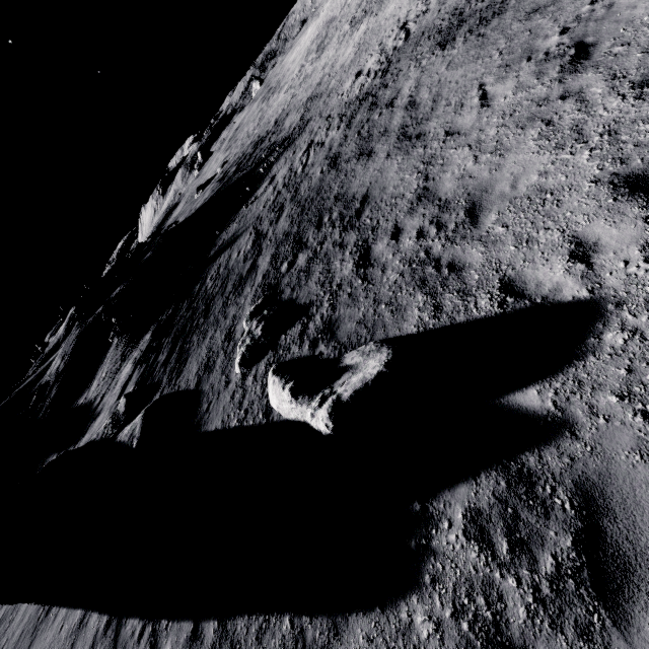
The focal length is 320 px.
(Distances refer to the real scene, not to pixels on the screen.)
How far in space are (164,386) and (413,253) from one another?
11129 mm

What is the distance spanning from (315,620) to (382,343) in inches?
174

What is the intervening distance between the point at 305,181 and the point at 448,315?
1176 centimetres

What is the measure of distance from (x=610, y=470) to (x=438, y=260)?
4424 mm

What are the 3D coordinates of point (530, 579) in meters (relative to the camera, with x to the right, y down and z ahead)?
(2.15, 2.66, 3.39)

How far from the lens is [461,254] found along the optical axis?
6367 millimetres

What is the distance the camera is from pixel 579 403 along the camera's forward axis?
3871mm

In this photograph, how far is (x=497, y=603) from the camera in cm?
346

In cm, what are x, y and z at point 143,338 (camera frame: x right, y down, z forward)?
(-1057, 80, 1895)

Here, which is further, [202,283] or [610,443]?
[202,283]

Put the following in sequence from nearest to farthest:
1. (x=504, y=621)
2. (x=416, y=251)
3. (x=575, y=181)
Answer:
(x=504, y=621) < (x=575, y=181) < (x=416, y=251)

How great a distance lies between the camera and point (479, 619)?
3.49 meters

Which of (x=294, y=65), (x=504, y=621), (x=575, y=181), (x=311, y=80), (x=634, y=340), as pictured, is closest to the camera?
(x=504, y=621)

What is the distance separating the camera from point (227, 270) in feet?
52.5

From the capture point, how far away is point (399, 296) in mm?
6922

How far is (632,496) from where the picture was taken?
3199mm

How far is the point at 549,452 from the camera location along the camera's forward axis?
3828mm

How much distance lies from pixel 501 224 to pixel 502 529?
496cm

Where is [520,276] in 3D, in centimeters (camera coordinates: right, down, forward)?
(318, -78, 525)

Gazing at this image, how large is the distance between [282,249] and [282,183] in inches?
275

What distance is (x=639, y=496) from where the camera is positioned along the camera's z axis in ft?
10.4

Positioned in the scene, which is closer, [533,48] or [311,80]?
[533,48]

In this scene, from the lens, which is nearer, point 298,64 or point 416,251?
point 416,251
